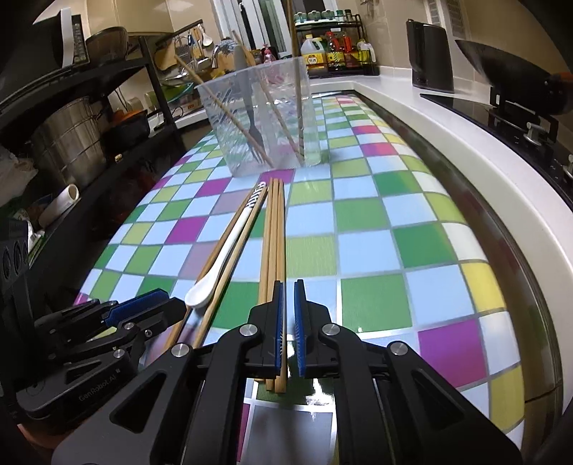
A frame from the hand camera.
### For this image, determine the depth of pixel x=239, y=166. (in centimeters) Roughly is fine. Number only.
31

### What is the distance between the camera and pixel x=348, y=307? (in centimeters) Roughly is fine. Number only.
14

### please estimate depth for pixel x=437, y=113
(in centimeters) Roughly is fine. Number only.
26

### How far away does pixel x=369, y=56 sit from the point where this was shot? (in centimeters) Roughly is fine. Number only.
80

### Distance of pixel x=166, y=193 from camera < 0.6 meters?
yep

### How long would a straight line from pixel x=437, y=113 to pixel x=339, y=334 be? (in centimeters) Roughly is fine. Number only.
39

